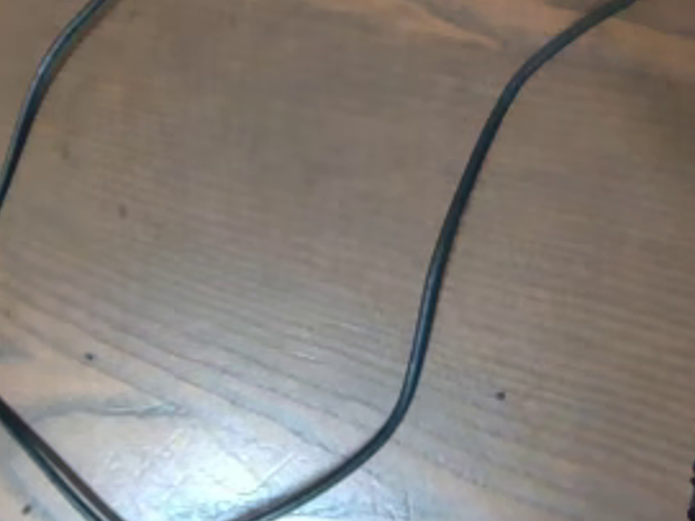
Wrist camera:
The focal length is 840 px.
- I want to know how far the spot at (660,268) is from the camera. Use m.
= 0.32
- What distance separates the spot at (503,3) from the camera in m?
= 0.34
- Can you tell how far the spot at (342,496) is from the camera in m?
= 0.34
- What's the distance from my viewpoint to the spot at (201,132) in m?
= 0.36
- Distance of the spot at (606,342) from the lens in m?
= 0.32
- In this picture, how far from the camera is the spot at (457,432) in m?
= 0.33
